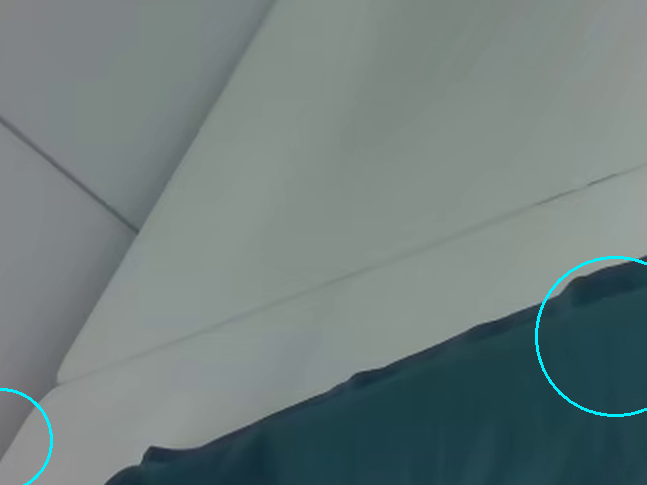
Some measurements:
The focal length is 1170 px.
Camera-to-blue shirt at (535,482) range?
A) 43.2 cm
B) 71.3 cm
A

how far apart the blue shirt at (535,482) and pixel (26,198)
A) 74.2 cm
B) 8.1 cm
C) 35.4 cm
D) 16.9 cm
A

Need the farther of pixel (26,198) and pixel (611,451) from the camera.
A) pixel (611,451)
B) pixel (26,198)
B

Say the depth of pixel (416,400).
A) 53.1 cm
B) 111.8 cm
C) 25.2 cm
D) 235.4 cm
A

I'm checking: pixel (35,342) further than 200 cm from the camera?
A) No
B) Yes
A

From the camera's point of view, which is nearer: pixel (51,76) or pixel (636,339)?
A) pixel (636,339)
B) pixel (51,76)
A

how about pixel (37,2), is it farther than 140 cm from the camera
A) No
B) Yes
A

